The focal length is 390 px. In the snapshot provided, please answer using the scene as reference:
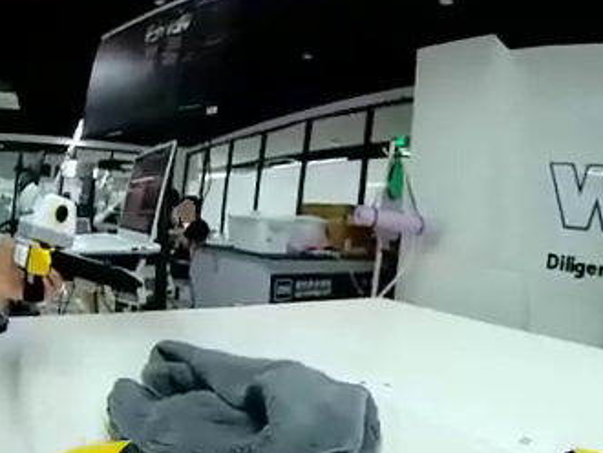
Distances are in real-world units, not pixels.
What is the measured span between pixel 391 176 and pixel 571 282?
1.40 m

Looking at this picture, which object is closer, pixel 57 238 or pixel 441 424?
pixel 441 424

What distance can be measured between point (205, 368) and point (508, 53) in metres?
3.00

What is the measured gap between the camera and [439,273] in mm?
2621

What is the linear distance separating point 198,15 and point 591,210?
7.910 ft

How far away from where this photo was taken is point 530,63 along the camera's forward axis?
227.3cm

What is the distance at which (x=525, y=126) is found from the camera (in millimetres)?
2307

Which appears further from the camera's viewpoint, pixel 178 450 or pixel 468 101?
pixel 468 101

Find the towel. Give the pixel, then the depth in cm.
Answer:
(243, 417), 25.6 cm

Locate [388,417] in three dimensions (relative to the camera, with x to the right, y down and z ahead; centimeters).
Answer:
(9.3, 21.3, 38.3)

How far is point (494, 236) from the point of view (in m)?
2.40

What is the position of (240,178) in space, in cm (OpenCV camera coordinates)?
(-93.8, -74.3, 580.1)

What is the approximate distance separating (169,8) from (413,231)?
198.9 centimetres

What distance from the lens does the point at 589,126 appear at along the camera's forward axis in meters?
1.98

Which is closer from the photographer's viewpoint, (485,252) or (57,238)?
(57,238)

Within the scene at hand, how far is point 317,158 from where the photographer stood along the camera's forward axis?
4.66 meters

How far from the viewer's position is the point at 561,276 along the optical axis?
2062mm

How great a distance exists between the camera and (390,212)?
2370 mm
